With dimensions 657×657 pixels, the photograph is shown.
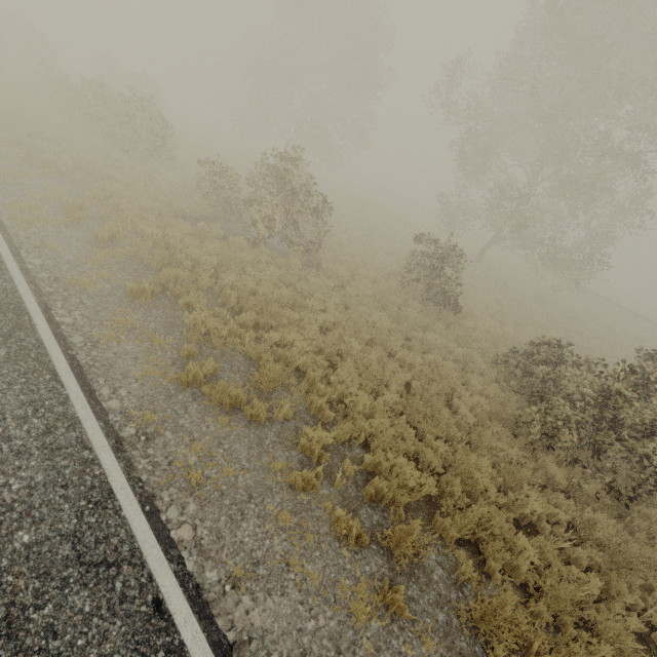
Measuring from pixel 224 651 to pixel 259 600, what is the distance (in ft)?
1.86

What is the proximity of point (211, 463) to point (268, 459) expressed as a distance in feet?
2.97

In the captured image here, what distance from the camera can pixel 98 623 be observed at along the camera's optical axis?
305 cm

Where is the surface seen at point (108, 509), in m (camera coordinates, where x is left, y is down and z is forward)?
(2.57, 2.12, 3.84)

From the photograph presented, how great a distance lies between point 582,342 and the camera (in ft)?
55.1

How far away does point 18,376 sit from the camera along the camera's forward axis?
15.7 ft

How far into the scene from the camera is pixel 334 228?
1758 cm

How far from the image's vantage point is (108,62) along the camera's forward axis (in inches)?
1161

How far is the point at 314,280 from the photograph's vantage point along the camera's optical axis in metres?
11.3

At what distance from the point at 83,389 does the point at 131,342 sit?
1499mm

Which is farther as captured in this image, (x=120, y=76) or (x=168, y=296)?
(x=120, y=76)

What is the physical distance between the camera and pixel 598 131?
15.5 m

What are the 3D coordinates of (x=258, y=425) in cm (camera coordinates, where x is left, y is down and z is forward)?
(124, 171, 580)

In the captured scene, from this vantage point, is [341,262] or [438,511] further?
[341,262]

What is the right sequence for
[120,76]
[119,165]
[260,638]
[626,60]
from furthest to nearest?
[120,76], [626,60], [119,165], [260,638]

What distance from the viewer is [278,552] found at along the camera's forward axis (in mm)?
4246

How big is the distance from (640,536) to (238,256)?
1195 cm

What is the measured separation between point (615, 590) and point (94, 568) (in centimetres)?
750

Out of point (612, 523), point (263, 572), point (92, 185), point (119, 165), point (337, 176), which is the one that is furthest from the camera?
point (337, 176)

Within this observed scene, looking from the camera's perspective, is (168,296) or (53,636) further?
(168,296)

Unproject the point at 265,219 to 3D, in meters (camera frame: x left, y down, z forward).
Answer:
(2.40, -4.16, 12.50)

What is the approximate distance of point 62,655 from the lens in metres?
2.81
